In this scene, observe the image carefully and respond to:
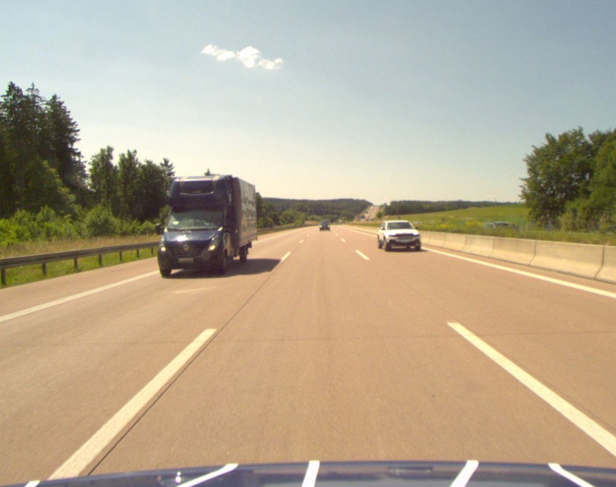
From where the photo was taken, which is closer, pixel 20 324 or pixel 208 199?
pixel 20 324

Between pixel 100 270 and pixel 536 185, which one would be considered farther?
pixel 536 185

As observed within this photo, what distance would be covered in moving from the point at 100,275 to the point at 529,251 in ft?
46.9

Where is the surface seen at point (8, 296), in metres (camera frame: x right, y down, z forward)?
(-7.49, 1.31, 11.86)

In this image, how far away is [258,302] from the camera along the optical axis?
9.99 metres

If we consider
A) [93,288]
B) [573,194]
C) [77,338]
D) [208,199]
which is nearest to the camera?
[77,338]

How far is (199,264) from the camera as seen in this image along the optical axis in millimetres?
13899

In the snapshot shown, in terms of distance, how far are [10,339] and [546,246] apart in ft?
43.6

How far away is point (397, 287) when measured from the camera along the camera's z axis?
37.6ft

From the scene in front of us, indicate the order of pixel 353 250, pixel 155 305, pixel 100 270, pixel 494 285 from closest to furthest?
pixel 155 305 < pixel 494 285 < pixel 100 270 < pixel 353 250

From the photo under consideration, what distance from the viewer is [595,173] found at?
7363cm

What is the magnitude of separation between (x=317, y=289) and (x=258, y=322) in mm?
3664

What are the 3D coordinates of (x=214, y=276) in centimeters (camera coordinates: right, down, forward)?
(-300, 103, 1504)

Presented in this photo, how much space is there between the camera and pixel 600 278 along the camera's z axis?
1087cm

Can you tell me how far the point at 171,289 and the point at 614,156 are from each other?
7108 centimetres

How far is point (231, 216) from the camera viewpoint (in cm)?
1607

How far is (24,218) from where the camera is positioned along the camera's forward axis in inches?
2381

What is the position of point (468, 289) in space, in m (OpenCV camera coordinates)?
(3.73, 1.05, 10.87)

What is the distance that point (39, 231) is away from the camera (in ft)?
187

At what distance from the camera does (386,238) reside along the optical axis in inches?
1040

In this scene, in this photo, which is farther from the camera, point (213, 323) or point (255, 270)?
point (255, 270)

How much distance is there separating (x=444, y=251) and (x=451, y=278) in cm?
1112

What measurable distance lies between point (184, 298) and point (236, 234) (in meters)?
4.40
